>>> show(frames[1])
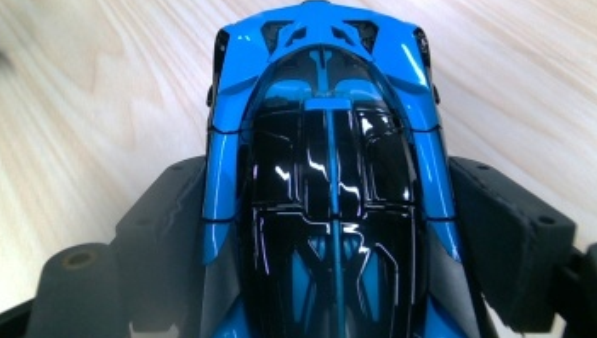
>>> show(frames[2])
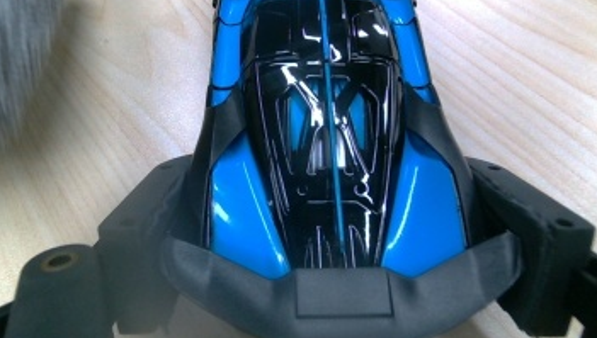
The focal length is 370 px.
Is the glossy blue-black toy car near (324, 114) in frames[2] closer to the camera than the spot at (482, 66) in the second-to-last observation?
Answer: Yes.
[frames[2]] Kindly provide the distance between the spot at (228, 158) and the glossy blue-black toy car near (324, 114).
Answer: Roughly 2.1 centimetres.
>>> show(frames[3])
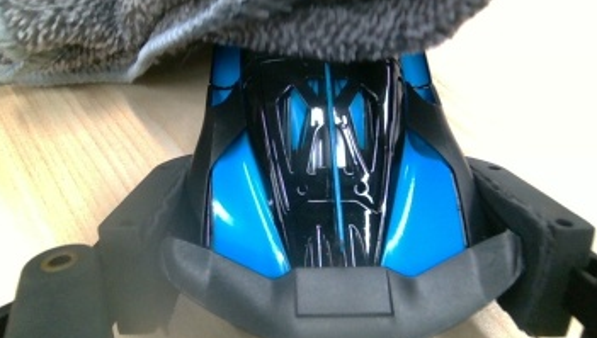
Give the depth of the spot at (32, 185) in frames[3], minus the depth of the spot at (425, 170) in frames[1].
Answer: 3.1 centimetres.
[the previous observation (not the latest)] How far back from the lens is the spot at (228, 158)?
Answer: Roughly 7.4 centimetres.
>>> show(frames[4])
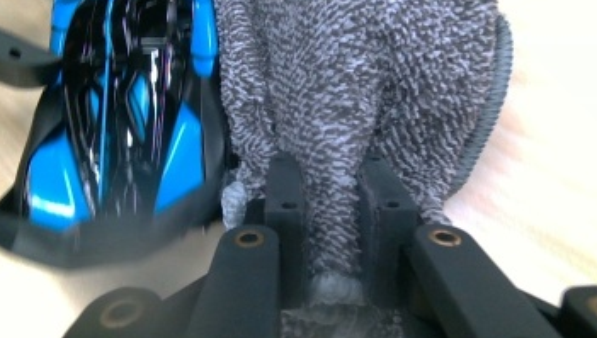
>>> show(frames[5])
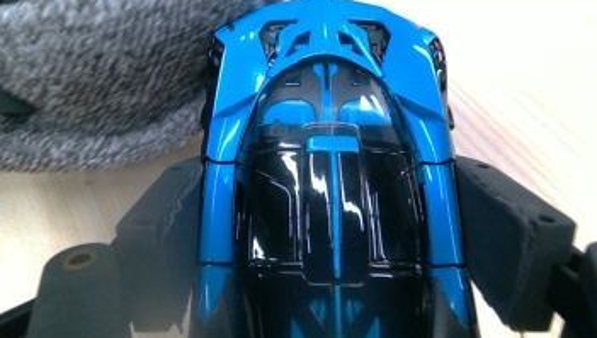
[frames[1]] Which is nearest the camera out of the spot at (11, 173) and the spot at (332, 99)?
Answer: The spot at (332, 99).
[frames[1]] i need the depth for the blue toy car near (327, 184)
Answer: Roughly 7.6 centimetres.
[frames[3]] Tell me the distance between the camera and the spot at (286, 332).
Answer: Roughly 5.6 centimetres.
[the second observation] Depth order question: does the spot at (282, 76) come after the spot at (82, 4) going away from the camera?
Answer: No.
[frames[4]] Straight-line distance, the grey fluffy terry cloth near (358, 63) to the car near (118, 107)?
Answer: Roughly 7.2 centimetres.
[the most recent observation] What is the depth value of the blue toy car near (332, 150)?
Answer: Roughly 7.8 centimetres.
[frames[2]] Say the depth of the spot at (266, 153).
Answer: Roughly 7.4 centimetres.
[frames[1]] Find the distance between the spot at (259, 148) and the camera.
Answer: Roughly 8.0 centimetres.
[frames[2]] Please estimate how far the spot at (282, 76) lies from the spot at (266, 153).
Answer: Roughly 1.8 centimetres.
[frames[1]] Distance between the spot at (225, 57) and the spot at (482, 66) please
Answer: Roughly 12.8 centimetres.
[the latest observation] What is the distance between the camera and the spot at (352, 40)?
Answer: Roughly 9.2 centimetres.
